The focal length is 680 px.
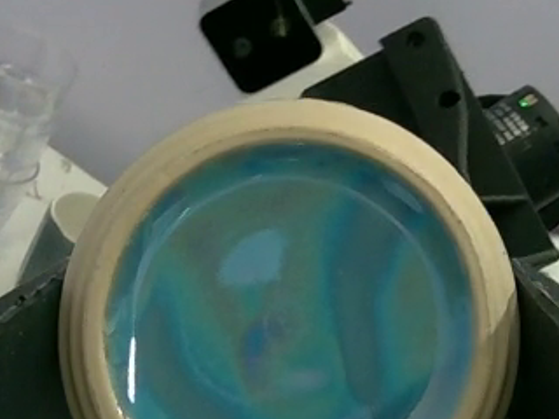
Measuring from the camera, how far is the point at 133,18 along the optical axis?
0.80m

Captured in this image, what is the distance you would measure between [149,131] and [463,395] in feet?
2.49

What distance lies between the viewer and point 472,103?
0.24 m

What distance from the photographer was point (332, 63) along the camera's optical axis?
292 millimetres

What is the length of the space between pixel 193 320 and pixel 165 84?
72.1cm

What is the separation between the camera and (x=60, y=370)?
0.419 feet

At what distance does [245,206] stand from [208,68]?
69.5 cm

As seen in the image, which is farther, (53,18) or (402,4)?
(53,18)

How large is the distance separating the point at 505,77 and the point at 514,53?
0.03 metres

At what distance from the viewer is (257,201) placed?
0.12 meters

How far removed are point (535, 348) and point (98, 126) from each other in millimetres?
800

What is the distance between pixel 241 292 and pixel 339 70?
165 mm

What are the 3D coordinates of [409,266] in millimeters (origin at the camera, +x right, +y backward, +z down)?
(23, -118, 10)

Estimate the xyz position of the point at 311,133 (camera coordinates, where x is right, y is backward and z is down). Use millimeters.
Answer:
(6, -118, -13)

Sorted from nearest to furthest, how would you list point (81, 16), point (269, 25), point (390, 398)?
point (390, 398), point (269, 25), point (81, 16)

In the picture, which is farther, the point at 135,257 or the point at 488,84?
the point at 488,84

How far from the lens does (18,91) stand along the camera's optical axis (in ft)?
1.77

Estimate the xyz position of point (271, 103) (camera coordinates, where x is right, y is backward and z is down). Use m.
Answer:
(-0.001, -0.122, -0.019)

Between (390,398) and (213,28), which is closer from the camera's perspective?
(390,398)

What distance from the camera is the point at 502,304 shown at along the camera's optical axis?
0.11m

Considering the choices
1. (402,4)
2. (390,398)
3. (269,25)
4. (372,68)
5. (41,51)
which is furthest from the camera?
(402,4)

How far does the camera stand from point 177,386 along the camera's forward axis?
0.391 ft

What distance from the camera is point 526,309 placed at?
116mm
